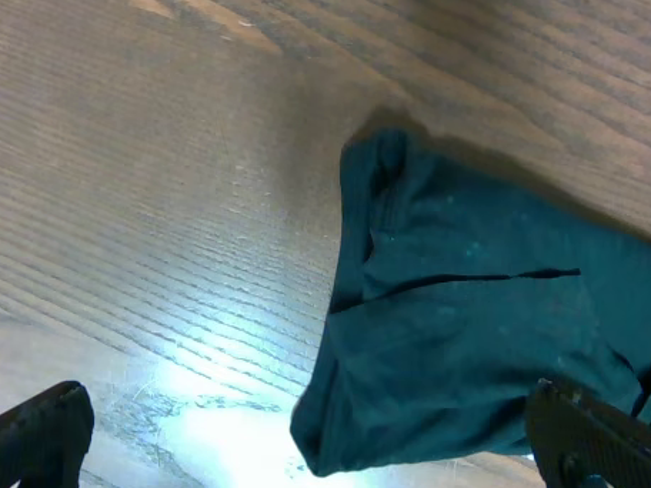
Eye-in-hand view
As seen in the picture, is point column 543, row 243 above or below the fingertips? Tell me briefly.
In the picture, point column 543, row 243 is above the fingertips.
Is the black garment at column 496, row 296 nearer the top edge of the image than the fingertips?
Yes.
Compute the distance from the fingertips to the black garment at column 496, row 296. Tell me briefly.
About 18.2 centimeters from the black garment.
